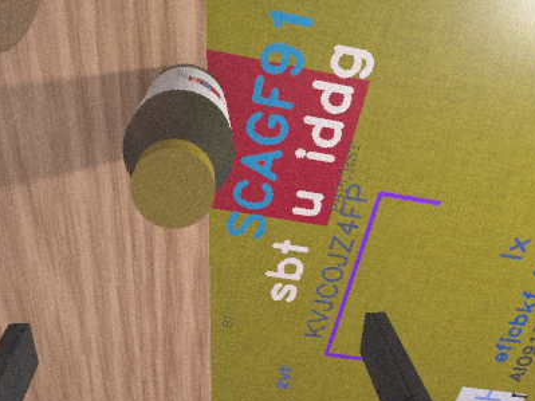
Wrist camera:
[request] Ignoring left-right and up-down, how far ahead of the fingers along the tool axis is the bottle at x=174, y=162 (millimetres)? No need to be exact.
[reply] approximately 61 mm
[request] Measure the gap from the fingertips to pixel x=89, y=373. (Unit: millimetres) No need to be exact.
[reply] approximately 302 mm
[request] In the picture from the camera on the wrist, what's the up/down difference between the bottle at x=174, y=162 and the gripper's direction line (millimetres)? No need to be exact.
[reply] up: 28 mm
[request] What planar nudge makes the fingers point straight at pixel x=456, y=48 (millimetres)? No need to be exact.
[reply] right: 155 mm / up: 45 mm
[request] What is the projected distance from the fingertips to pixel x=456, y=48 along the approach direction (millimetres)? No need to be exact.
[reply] approximately 217 mm
